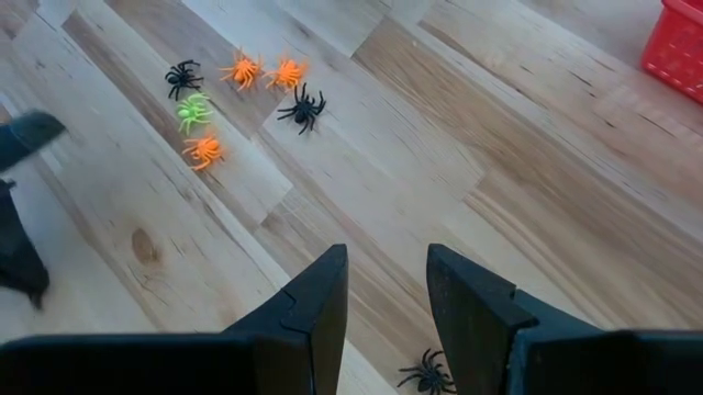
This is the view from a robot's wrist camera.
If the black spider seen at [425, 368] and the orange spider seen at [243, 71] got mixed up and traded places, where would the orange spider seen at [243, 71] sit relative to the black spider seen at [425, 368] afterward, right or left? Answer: Right
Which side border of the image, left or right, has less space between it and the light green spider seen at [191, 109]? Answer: Left
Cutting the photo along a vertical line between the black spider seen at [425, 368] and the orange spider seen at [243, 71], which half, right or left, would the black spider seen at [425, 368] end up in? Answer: Right
